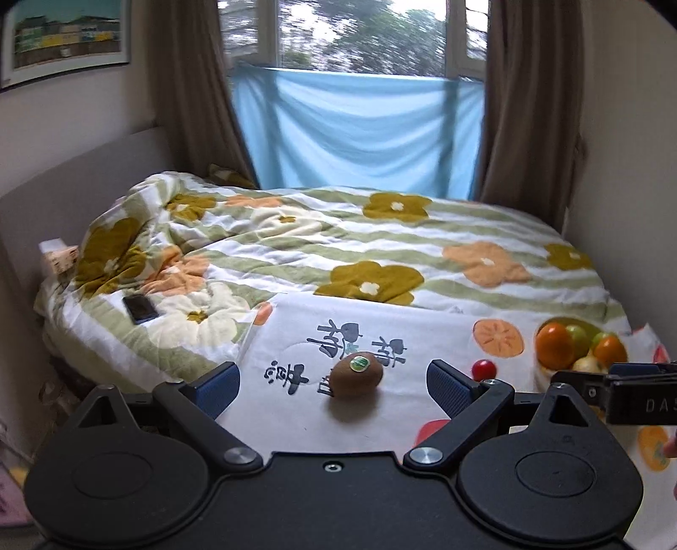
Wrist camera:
<question>I need the width of the brown kiwi located at x=356, y=375. I need it in mm.</question>
<answer>About 63 mm across.</answer>
<question>How far back from the lens is the white printed cloth located at x=415, y=334 in mm?</question>
<answer>Close to 430 mm.</answer>
<question>Tell me the distance between the camera and the phone located at x=141, y=308. I need it in mm.</question>
<answer>Looks like 766 mm.</answer>
